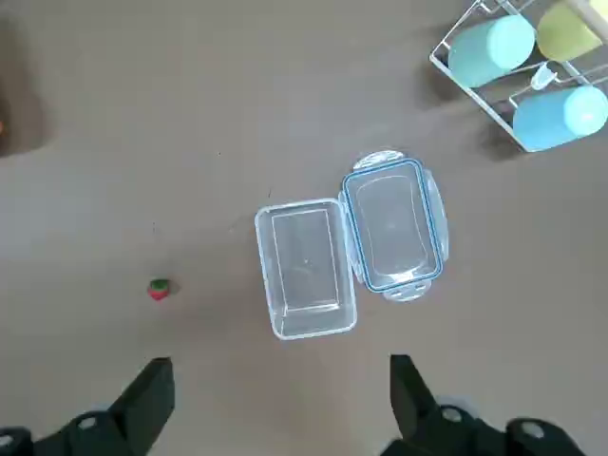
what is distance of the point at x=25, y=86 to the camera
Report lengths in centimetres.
56 centimetres
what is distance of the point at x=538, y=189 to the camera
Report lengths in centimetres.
60 centimetres
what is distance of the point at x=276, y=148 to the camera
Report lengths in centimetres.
58 centimetres
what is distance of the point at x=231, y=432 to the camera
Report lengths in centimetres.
64 centimetres
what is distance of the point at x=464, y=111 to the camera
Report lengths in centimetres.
58 centimetres
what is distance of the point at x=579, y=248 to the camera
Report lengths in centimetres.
61 centimetres
